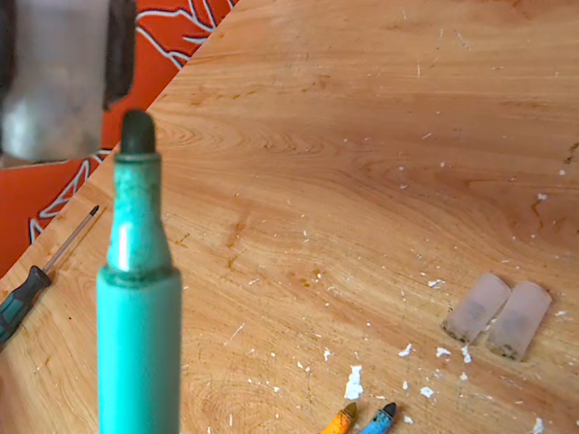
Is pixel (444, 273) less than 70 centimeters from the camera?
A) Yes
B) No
A
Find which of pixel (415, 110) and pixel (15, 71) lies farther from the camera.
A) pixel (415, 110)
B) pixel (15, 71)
A
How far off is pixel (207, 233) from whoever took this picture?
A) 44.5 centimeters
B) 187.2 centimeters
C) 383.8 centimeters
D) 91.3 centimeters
A
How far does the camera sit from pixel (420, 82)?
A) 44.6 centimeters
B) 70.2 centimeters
A
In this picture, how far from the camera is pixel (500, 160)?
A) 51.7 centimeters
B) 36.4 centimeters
B
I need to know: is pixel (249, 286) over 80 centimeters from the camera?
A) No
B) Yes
A
